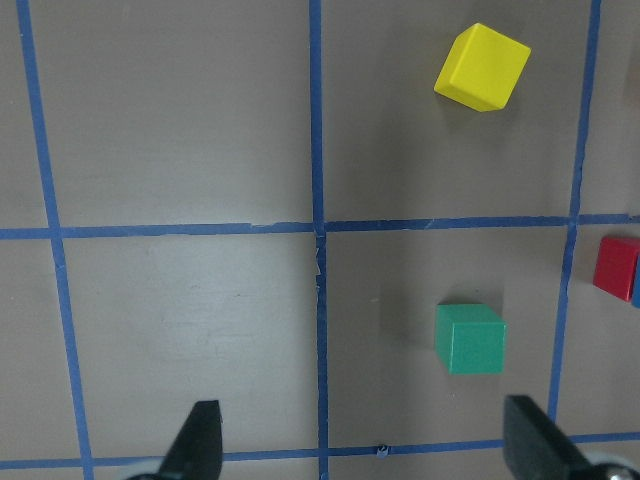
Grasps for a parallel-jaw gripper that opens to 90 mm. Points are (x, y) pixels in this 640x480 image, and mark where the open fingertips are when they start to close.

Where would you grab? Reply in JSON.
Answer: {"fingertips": [[421, 338], [510, 320]]}

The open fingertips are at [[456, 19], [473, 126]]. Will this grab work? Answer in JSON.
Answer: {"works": true}

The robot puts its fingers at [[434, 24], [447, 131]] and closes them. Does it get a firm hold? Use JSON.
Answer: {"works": false, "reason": "slips"}

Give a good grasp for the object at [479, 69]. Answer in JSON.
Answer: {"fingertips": [[423, 81], [525, 77]]}

